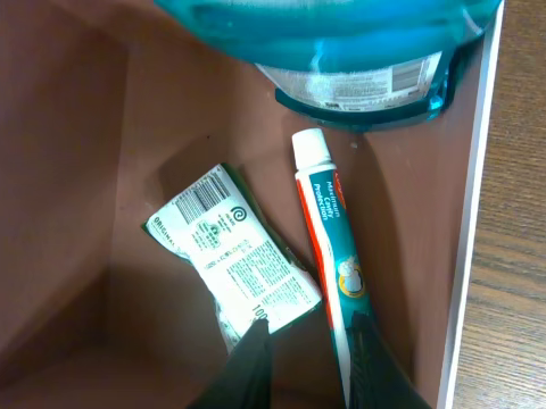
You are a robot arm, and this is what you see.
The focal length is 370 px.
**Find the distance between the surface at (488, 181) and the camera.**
6.9 in

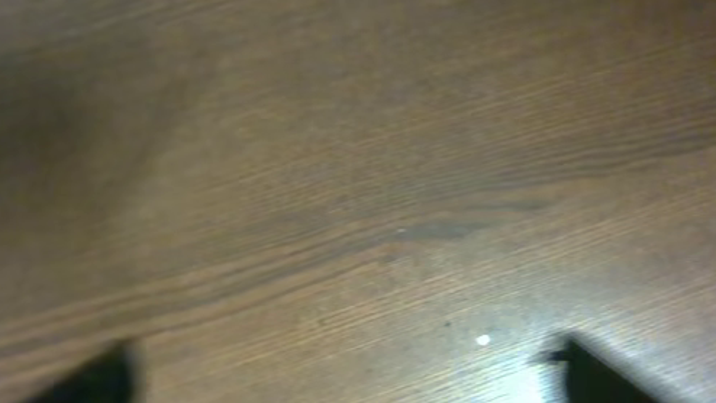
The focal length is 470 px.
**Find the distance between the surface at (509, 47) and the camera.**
11.4 in

